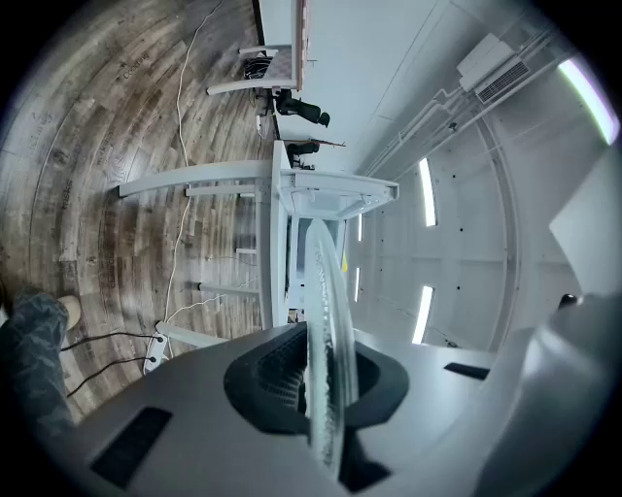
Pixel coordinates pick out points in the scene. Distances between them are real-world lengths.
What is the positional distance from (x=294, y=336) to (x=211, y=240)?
131.5 centimetres

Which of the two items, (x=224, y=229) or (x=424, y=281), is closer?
(x=224, y=229)

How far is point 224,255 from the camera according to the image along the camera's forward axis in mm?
1318

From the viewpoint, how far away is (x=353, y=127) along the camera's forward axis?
113.01 inches

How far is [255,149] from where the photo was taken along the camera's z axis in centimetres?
187.1

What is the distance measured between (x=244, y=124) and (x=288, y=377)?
2.241m

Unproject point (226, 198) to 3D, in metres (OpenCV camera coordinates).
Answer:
(-0.848, -0.493, 1.284)

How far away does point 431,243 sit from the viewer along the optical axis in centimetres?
273.1

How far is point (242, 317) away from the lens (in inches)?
65.97

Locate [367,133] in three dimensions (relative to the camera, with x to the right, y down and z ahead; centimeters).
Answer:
(138.0, -289.3, 299.3)

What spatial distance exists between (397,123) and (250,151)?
3372 millimetres

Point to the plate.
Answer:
(328, 319)

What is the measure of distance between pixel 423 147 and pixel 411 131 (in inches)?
17.09

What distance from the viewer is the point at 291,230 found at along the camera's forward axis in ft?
1.968

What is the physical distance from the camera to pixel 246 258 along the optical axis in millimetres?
1825

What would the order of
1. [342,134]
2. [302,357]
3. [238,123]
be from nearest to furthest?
[302,357] → [238,123] → [342,134]

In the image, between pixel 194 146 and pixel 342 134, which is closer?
pixel 194 146

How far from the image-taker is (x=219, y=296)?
1.194m
